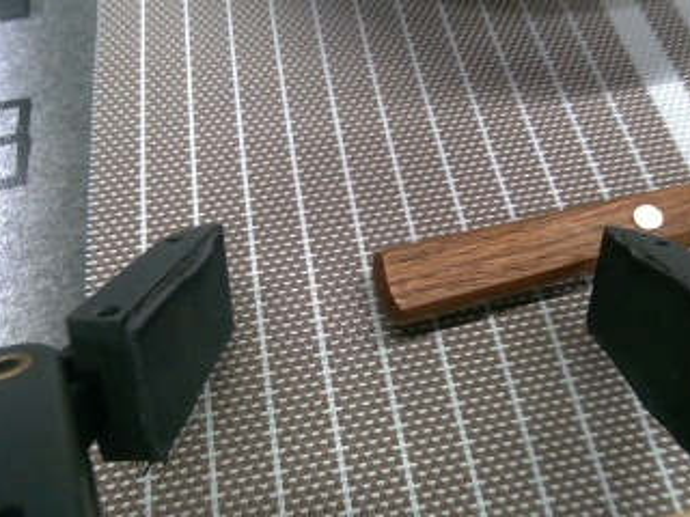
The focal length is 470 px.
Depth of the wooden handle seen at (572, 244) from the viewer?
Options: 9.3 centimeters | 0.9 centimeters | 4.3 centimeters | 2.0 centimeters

9.3 centimeters

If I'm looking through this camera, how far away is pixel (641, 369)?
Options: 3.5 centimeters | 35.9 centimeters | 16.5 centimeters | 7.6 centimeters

7.6 centimeters

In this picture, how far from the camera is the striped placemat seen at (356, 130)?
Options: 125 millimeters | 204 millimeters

125 millimeters

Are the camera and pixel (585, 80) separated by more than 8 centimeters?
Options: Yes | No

Yes

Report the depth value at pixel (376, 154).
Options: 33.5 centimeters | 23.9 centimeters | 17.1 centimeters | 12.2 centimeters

12.2 centimeters

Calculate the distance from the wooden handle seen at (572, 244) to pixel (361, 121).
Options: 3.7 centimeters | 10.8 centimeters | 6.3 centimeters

6.3 centimeters

